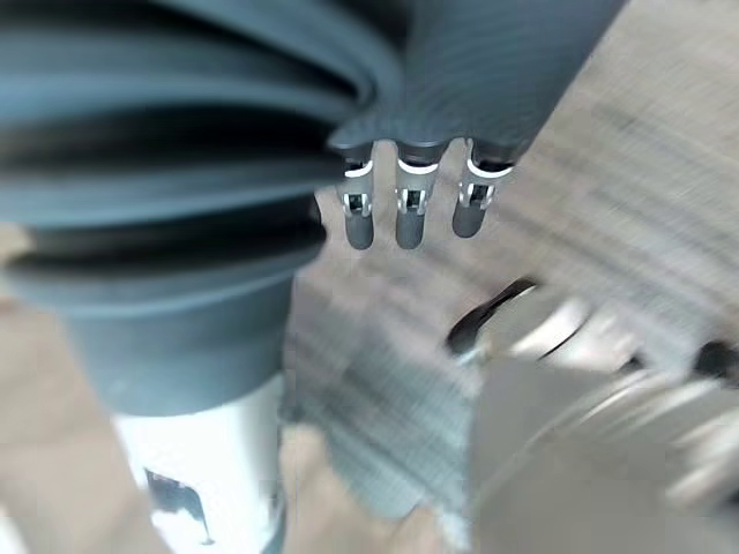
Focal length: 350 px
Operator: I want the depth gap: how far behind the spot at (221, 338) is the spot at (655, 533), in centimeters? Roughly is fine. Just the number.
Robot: 9
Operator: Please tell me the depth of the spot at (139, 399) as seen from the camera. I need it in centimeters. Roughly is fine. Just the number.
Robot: 7
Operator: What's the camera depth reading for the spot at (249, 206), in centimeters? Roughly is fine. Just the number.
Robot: 6
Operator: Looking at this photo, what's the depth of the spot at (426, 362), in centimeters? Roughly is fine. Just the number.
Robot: 63
